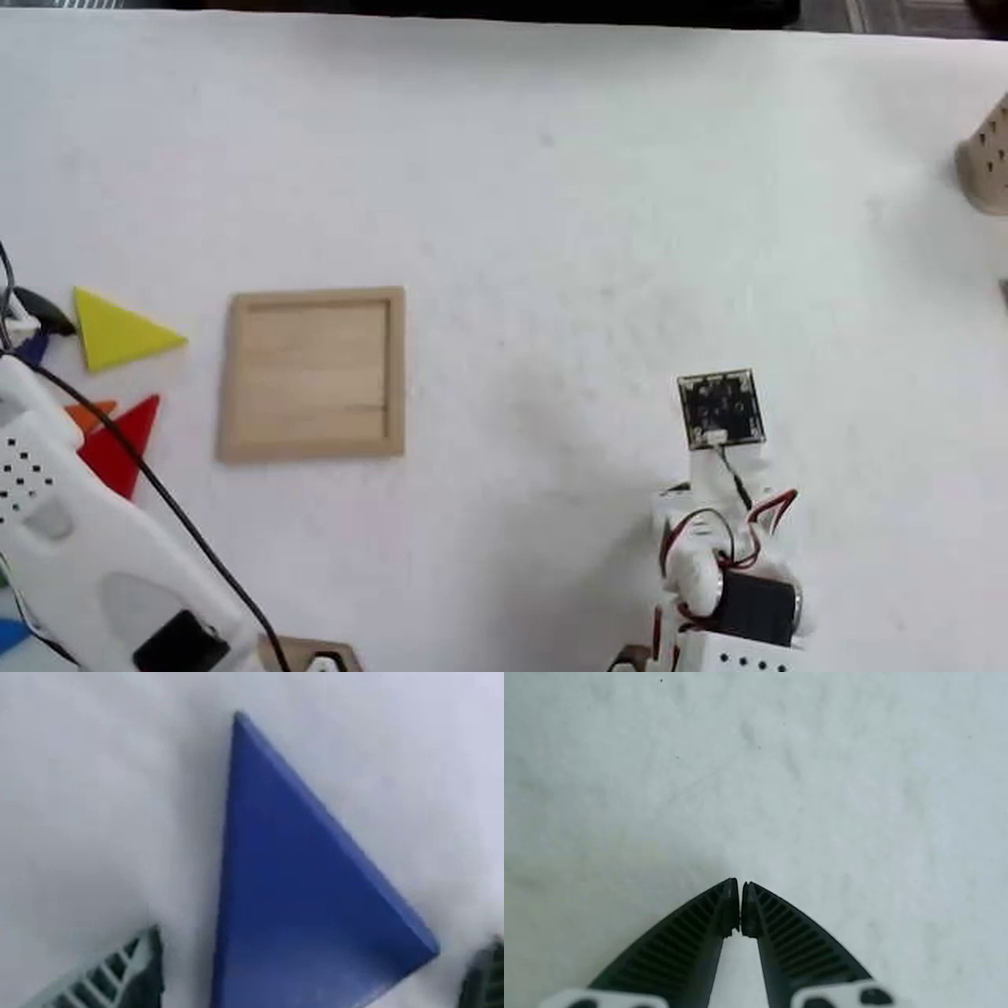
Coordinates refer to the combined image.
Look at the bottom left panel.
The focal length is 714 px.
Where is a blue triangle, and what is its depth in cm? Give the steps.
Pixel: (305, 913)
Edge pixels: (220, 911), (428, 927)
Span in pixels = sqrt((428 - 220)**2 + (927 - 911)**2) = 209 px
Physical span ~ 3.4 cm
Depth = focal length * physical span / span in pixels = 714 * 3.4 / 209 = 11.6 cm
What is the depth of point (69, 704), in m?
0.107
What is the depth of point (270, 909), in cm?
11.1
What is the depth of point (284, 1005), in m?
0.117
